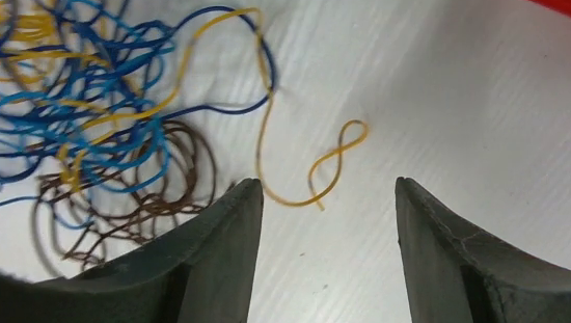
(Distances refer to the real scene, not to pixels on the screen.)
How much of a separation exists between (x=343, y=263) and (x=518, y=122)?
0.103 meters

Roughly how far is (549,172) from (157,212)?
18.0 centimetres

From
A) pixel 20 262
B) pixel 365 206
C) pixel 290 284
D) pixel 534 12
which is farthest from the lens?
pixel 20 262

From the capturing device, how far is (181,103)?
0.206 m

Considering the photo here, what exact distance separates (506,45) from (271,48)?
91 millimetres

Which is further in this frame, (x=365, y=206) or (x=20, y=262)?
(x=20, y=262)

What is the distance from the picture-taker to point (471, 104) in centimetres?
16.9

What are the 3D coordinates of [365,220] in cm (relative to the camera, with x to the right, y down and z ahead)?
(3.7, 2.7, 20.4)

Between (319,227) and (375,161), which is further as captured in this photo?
(319,227)

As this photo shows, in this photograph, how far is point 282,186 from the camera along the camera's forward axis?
0.208 m

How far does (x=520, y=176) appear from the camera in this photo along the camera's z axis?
0.572ft

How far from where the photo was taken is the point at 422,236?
105mm

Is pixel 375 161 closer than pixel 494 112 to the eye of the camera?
No

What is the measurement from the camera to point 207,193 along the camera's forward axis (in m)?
0.221

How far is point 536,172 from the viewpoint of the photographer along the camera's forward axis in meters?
0.172

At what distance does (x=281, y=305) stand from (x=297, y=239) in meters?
0.043

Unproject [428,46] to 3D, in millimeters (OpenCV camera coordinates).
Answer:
(55, -44, 164)

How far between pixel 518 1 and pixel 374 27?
0.053m

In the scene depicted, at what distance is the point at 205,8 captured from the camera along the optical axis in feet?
0.595

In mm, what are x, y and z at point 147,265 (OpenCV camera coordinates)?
(-23, 18, 82)

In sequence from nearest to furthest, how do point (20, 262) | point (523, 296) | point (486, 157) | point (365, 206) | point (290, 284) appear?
point (523, 296), point (486, 157), point (365, 206), point (290, 284), point (20, 262)

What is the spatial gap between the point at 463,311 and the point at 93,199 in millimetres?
212

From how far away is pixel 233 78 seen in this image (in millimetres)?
194
